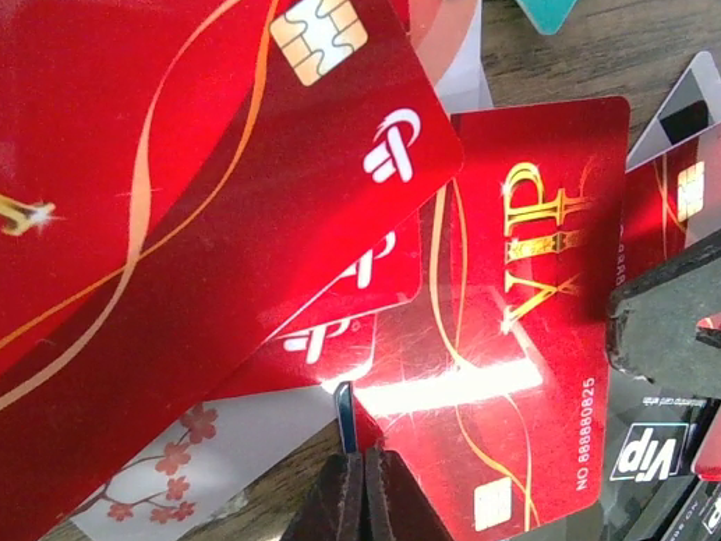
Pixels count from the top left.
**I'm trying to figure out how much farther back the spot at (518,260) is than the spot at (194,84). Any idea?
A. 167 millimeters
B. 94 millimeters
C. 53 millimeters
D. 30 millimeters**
D

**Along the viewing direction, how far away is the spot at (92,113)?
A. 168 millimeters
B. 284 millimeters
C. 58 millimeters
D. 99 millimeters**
C

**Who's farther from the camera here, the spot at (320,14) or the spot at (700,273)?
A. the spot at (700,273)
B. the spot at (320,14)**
A

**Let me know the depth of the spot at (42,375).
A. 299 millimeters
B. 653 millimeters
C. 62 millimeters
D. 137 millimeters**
C

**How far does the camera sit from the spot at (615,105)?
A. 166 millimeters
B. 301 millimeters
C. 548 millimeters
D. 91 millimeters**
D

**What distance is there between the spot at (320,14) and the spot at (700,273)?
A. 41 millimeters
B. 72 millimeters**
B

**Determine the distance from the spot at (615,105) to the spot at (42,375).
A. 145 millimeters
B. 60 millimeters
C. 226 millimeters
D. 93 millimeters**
D

